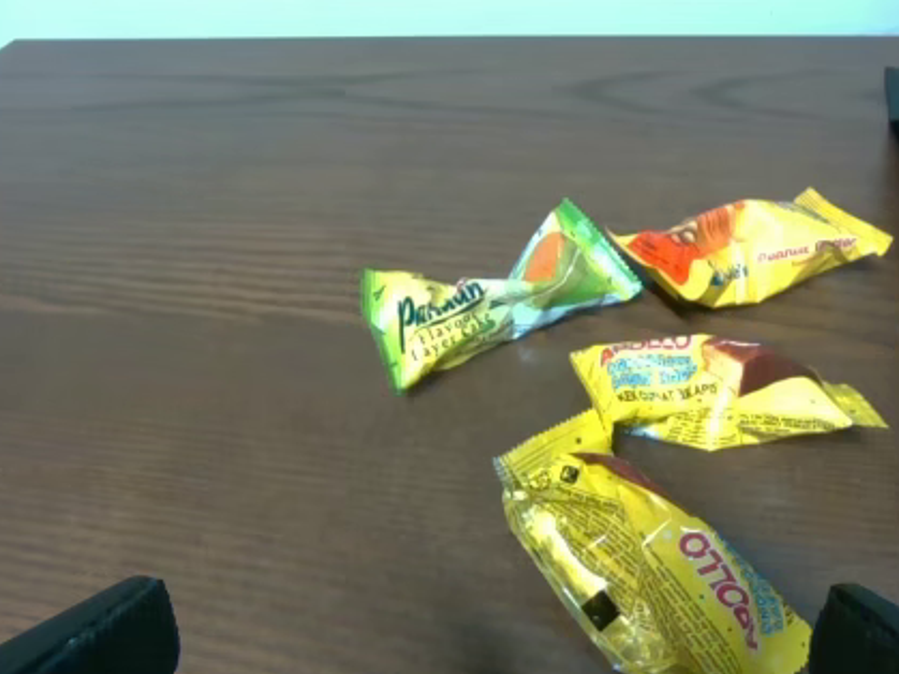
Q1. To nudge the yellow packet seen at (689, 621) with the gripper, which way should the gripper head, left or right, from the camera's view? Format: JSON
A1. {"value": "right"}

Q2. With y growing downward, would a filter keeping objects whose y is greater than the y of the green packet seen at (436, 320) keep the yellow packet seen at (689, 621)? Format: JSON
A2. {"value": "yes"}

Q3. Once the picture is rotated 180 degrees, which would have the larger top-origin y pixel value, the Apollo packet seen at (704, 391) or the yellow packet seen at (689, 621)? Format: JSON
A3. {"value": "the Apollo packet"}

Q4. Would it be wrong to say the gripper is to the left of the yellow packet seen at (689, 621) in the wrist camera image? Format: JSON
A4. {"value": "no"}

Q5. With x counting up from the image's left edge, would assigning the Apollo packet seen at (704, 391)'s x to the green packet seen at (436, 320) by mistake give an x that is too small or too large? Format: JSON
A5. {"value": "too large"}

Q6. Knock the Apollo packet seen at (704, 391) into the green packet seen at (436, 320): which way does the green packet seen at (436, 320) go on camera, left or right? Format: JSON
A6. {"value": "left"}

